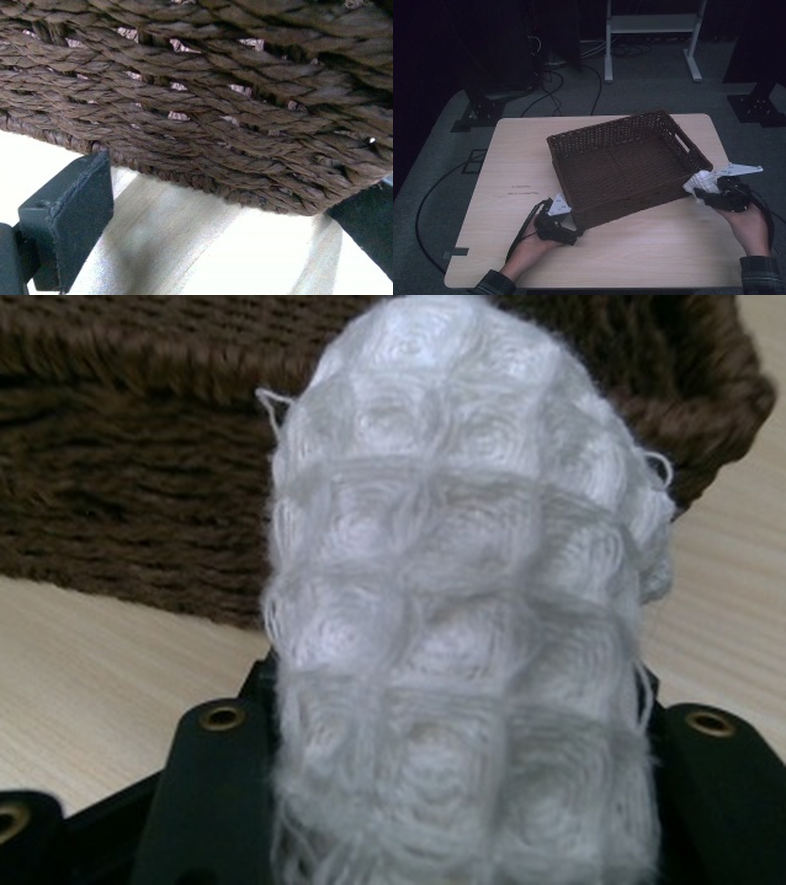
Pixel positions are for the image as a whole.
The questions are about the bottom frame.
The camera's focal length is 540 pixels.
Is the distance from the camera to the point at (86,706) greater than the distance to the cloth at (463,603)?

Yes

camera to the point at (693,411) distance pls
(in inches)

3.2 in or so.

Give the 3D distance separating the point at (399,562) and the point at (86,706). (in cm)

About 16.4 cm, straight-line.

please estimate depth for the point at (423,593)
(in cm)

It's 6.3 cm away.

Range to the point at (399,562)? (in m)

It's roughly 0.064 m from the lens.

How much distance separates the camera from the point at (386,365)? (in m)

Its depth is about 0.068 m.

